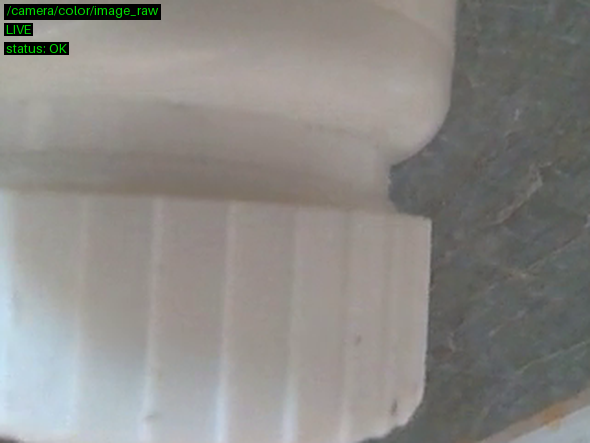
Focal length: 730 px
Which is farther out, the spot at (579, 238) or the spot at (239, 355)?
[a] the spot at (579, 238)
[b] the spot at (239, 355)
[a]
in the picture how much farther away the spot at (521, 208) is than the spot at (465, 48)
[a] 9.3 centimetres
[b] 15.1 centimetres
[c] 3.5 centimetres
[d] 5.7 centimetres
[d]
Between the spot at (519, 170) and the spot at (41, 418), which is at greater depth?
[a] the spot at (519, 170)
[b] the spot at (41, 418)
[a]
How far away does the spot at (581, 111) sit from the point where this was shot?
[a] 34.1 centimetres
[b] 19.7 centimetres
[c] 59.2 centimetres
[a]
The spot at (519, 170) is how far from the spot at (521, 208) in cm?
2.5 centimetres
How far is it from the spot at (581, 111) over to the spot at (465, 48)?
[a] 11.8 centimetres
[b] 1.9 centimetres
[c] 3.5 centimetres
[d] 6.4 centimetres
[d]
